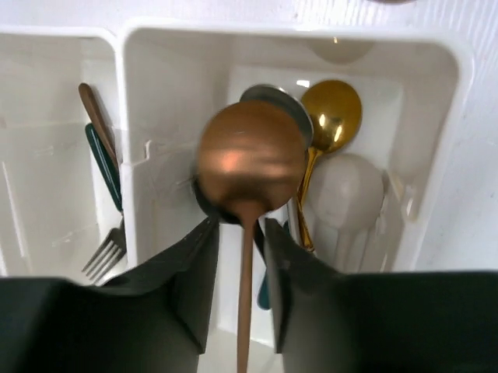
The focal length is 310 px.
[request] Is there more horizontal room between the gold spoon at pixel (332,104) and the right edge of the photo than between it and the left edge?
[reply] no
[request] If a tool must reach the copper spoon at pixel (250,155) from the side facing the gold spoon at pixel (332,104), is that left or right, from the camera's view?
[reply] right
